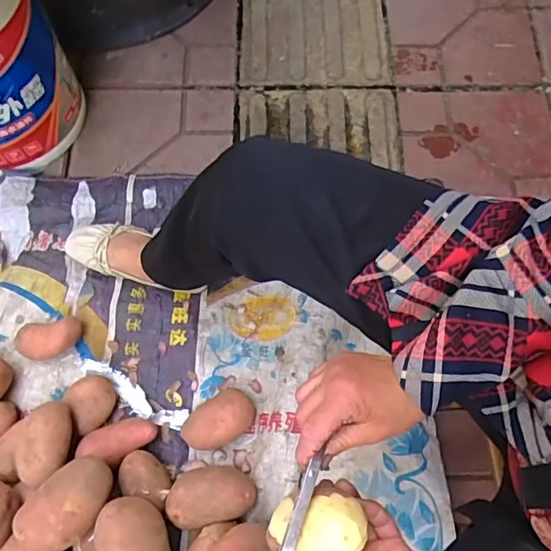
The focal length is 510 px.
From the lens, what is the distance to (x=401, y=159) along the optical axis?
37.31 inches

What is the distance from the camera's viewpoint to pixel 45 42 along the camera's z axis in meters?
0.820

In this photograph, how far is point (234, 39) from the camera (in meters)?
1.029

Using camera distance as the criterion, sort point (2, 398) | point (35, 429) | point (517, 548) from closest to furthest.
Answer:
point (517, 548) < point (35, 429) < point (2, 398)

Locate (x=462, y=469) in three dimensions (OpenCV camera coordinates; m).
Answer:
(0.281, 0.291, 0.754)

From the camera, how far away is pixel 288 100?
1000mm

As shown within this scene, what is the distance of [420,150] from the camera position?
957 mm

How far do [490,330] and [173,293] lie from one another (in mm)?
562

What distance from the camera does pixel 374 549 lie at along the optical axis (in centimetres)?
42.3

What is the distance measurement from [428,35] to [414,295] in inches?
32.43

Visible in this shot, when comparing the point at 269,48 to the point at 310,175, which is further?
the point at 269,48

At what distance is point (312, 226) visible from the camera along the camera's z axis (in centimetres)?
43.8

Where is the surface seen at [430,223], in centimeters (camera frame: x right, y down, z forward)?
(13.4, -4.4, 44.0)

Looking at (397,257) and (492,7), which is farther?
(492,7)

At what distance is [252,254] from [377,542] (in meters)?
0.277

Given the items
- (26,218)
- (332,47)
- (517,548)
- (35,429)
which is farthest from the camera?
(332,47)

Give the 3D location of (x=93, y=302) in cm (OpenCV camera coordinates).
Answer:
(-29.4, 4.5, 84.2)

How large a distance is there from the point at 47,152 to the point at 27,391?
41.3 cm

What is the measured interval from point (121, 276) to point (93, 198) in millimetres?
162

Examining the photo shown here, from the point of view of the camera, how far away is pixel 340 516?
0.381 m

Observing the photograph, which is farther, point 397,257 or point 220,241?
point 220,241

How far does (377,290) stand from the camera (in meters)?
0.451

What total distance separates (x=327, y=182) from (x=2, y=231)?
658 millimetres
